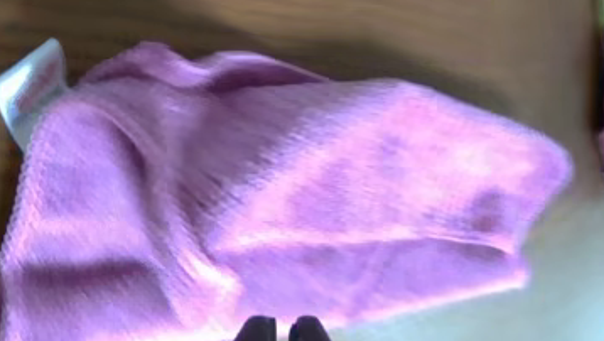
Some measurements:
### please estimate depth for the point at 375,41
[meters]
0.251m.

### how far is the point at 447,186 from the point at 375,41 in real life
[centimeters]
Roughly 8.8cm.

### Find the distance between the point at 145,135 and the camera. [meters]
It's about 0.145m away.

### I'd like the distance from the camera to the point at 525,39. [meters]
I'd say 0.361m.

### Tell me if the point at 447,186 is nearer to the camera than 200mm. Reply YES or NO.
NO

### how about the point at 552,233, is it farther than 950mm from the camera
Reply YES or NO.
NO

